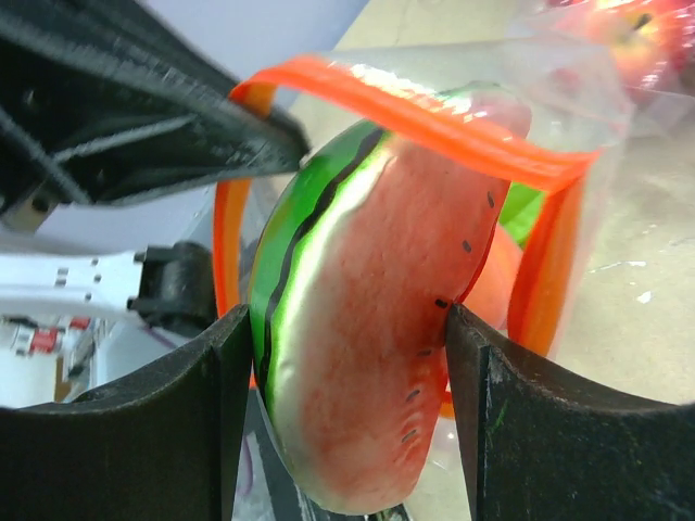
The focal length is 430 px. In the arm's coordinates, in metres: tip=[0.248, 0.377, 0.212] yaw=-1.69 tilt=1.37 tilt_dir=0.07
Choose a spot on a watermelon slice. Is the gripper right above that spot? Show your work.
Watermelon slice: pixel (377, 236)
Where the gripper would land: (351, 311)
Error right in the image ≈ 0.042 m
Error up in the image ≈ 0.002 m
Image right, in the arm's axes = (cos(yaw), sin(yaw)) = (cos(-1.69), sin(-1.69)) = (-0.119, -0.993)
Image up, in the arm's axes = (-sin(yaw), cos(yaw)) = (0.993, -0.119)
Move = error right × image right + error up × image up = 0.042 × (-0.119, -0.993) + 0.002 × (0.993, -0.119) = (-0.003, -0.042) m
New position = tip + move = (0.248, 0.377) + (-0.003, -0.042) = (0.245, 0.335) m
Length of the move = √((-0.003)² + (-0.042)²) = 0.042 m
Lined up (within 0.02 m)? 0.042 ≥ 0.02, so no
